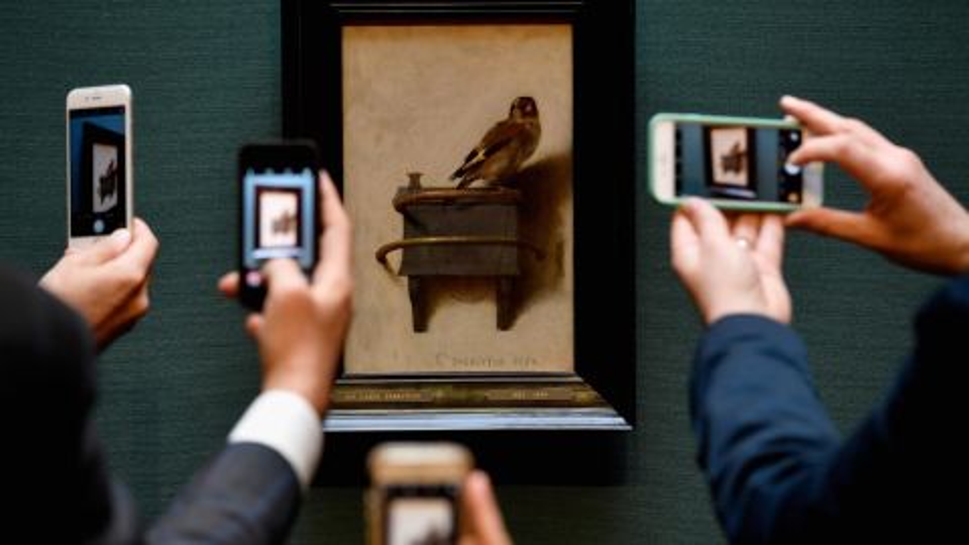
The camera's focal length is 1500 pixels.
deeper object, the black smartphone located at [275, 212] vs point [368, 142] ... Point [368, 142].
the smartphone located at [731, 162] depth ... 1.21 m.
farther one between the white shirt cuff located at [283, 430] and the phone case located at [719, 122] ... The phone case.
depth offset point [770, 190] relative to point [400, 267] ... -0.26 m.
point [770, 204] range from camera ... 1.19 m.
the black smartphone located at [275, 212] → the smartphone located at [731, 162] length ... 0.38 m.
